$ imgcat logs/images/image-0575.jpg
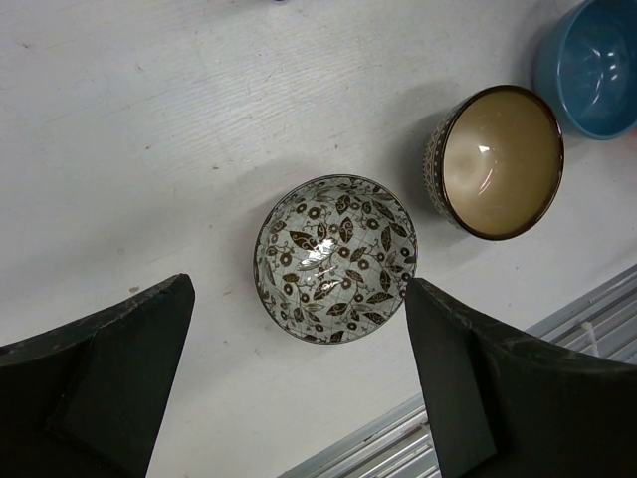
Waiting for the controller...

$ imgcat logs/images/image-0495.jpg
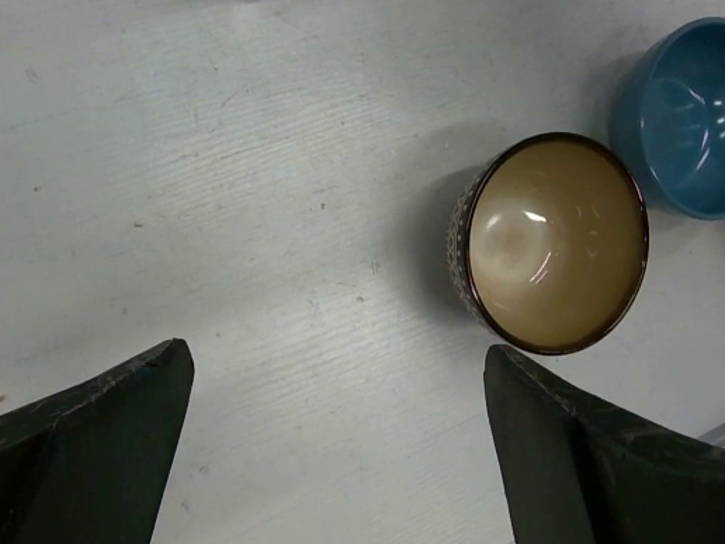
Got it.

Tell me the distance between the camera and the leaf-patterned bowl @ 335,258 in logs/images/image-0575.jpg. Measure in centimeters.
approximately 31.2 centimetres
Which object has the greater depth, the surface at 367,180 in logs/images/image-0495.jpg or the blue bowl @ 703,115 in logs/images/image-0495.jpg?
the blue bowl @ 703,115 in logs/images/image-0495.jpg
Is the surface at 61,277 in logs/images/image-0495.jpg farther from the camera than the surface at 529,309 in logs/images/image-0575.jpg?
no
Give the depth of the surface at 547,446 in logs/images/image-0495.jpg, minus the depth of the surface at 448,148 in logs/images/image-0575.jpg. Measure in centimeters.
-22.8 centimetres
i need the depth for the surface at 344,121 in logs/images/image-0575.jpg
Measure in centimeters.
approximately 30.6 centimetres
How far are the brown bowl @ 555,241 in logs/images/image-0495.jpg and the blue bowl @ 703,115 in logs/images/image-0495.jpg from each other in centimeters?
approximately 14.7 centimetres
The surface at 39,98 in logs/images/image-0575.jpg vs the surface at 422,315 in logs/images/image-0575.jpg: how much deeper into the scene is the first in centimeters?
approximately 12.1 centimetres
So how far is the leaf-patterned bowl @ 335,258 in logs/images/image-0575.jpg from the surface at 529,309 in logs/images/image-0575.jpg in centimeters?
approximately 22.5 centimetres
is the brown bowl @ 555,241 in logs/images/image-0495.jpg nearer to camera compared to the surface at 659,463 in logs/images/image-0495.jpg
no
